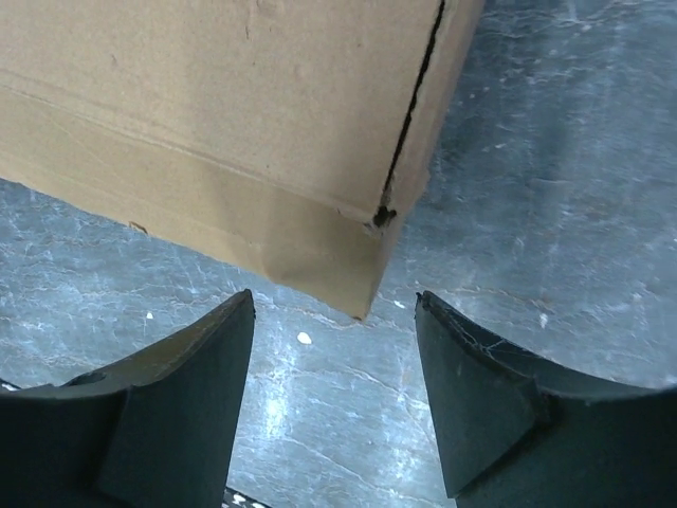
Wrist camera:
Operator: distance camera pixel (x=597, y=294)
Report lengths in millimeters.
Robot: 158
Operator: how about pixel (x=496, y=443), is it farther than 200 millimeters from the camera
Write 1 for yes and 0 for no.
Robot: 0
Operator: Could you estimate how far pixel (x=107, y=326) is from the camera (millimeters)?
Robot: 257
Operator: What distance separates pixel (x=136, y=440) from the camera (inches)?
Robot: 2.5
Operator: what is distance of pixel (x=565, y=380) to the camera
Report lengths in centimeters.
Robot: 7.2
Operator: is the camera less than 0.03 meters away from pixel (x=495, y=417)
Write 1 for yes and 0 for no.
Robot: 0
